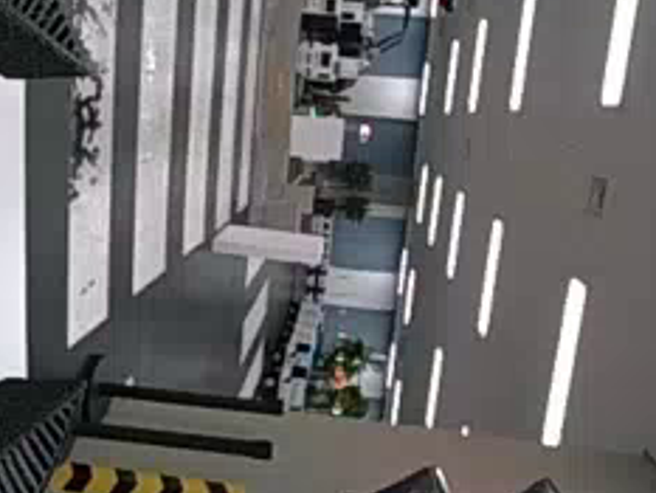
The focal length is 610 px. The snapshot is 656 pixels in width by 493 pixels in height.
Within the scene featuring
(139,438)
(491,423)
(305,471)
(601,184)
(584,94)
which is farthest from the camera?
(491,423)

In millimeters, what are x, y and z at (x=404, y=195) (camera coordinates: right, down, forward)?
(1664, -1129, 13576)

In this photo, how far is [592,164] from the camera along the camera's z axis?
4150mm

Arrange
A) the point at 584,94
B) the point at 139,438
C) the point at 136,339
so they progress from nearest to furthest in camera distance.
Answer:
the point at 139,438 → the point at 136,339 → the point at 584,94

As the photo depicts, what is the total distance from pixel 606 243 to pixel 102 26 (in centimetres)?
311.3

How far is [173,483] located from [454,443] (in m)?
1.36

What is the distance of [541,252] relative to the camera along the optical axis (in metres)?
5.01

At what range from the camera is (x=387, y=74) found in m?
13.13

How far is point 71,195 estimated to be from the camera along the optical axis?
2376 mm

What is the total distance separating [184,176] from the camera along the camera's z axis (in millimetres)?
3951

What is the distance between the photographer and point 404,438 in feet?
9.89

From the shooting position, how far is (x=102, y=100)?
2.57 m

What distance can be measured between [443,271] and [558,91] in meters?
4.52

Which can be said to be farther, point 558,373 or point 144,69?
point 558,373

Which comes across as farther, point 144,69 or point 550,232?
point 550,232

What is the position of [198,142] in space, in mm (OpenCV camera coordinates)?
(-899, -724, 4179)

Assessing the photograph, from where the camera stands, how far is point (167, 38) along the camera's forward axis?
10.875ft

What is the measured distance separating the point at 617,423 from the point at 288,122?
5419mm

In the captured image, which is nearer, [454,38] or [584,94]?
[584,94]

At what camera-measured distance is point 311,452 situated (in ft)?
9.27

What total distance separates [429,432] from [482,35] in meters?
6.50

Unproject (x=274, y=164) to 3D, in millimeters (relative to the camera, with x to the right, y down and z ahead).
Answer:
(-653, -993, 7359)

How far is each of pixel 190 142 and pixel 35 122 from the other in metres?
1.99
